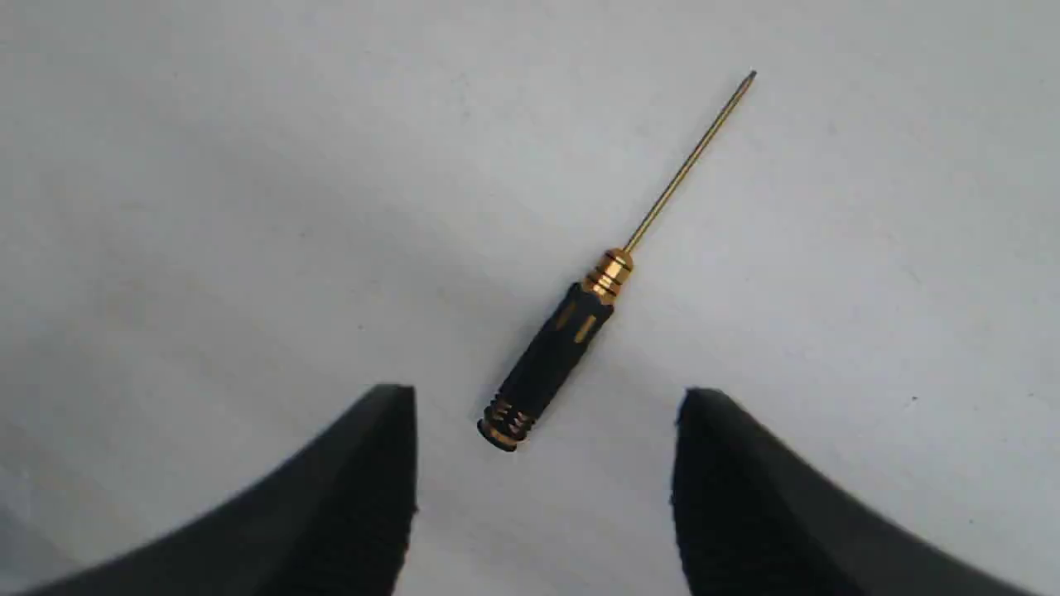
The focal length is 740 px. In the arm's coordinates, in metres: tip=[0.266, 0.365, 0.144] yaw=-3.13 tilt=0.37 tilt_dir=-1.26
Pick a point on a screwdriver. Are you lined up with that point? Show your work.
Screwdriver: at (555, 356)
Where the gripper would land: (585, 342)
Offset right in the image ~ -0.011 m
Offset up in the image ~ -0.005 m
Image right, in the arm's axes = (cos(yaw), sin(yaw)) = (cos(-3.13), sin(-3.13)) = (-1.000, -0.012)
Image up, in the arm's axes = (-sin(yaw), cos(yaw)) = (0.012, -1.000)
Move = offset right * image right + offset up * image up = -0.011 * (-1.000, -0.012) + (-0.005) * (0.012, -1.000) = (0.011, 0.005) m
Goal = tip + move = (0.266, 0.365) + (0.011, 0.005) = (0.277, 0.370) m
Distance to move = sqrt(0.011**2 + 0.005**2) = 0.012 m
Lined up (within 0.02 m)? 0.012 < 0.02, so yes
